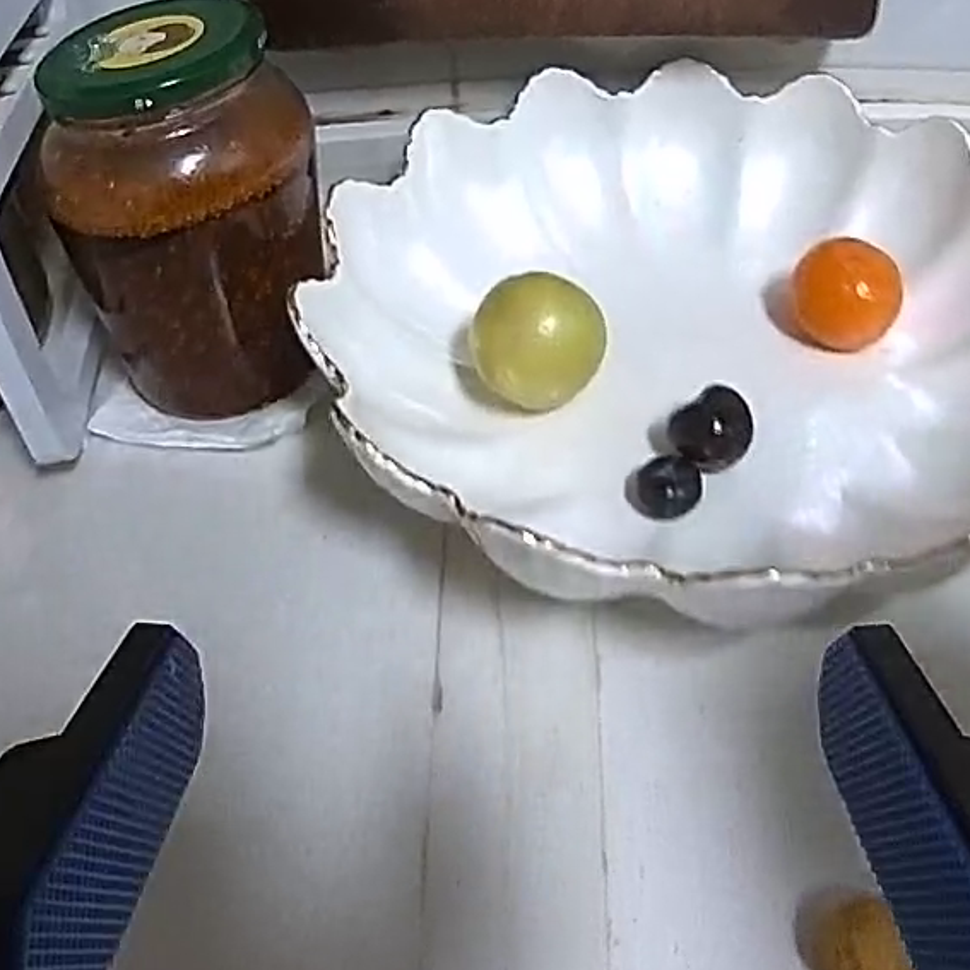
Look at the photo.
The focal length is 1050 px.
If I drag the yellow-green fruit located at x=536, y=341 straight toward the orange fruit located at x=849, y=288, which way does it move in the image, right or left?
right
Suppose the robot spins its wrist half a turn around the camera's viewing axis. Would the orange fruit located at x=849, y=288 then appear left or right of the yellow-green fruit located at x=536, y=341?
left
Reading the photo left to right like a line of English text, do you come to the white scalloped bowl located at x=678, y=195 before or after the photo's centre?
after
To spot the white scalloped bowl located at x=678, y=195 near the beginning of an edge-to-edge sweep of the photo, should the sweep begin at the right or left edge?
right
